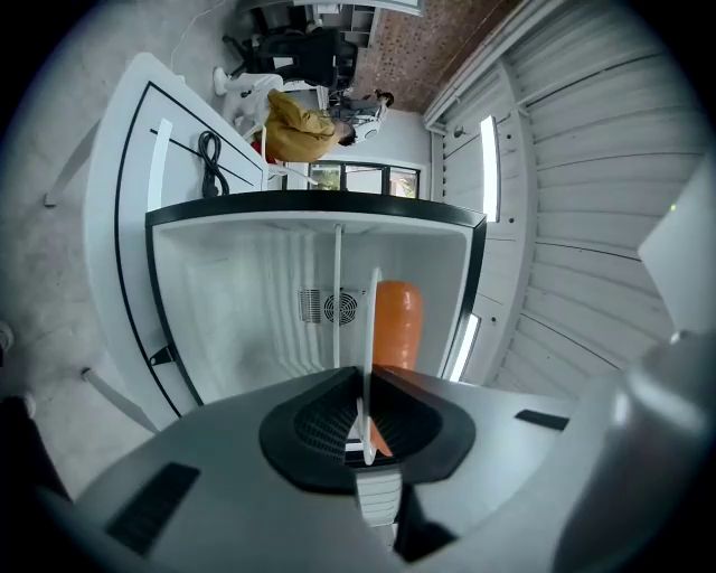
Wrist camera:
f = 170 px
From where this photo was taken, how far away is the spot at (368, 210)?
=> 0.16 m
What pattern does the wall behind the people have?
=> Part of it has a reddish-brown brick pattern.
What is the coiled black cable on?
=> the white table
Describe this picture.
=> A sideways fisheye view from a gripper shows a white, black-rimmed container with an orange rounded object, beside a white table in a workspace with people in the background.
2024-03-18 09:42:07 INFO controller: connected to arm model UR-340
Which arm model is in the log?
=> The arm model in the log is UR-340.
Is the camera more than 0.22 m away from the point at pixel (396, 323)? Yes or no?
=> no
